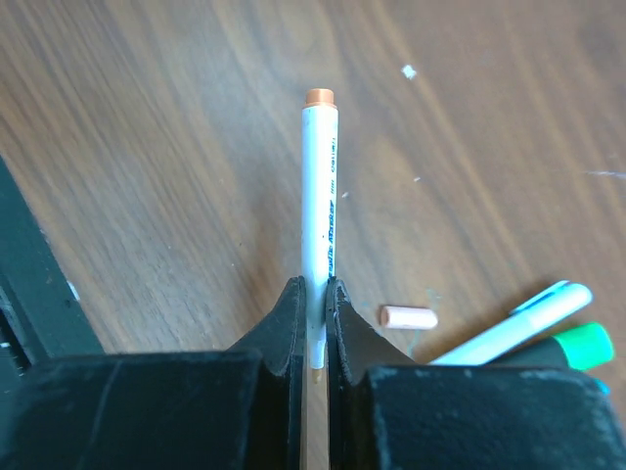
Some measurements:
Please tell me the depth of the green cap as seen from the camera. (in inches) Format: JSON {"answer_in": 9.4}
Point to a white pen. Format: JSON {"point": [320, 196]}
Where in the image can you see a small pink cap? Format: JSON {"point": [408, 316]}
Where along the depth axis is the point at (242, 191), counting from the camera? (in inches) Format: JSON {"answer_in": 8.5}
